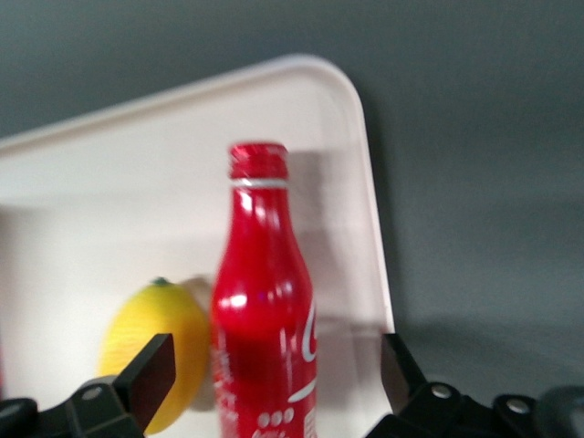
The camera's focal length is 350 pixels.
To point straight at the bottle seen at x=262, y=303, the robot's hand shifts in its camera picture up.
The left-right offset of the bottle seen at x=262, y=303 with respect to the end effector is 0.5 centimeters to the left.
